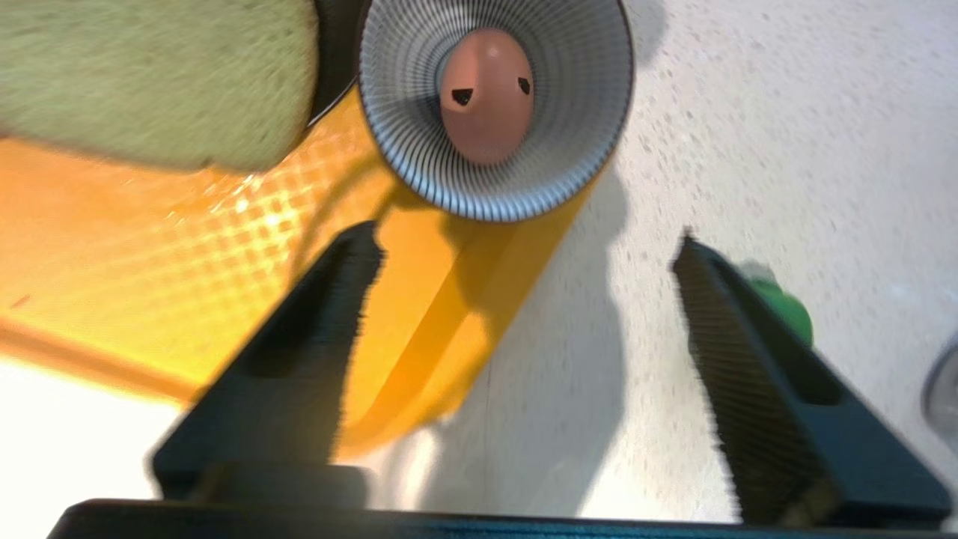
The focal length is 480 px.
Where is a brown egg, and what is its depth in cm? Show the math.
Pixel: (487, 75)
Edges: (486, 29), (486, 164)
Size in the image = 164 − 29 = 135 px
Actual size ≈ 5.7 cm
Distance = focal length × actual size / size in the image = 480 × 5.7 / 135 = 20.3 cm
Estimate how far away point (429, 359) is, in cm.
27.1
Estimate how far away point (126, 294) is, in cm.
24.2
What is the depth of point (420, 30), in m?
0.20
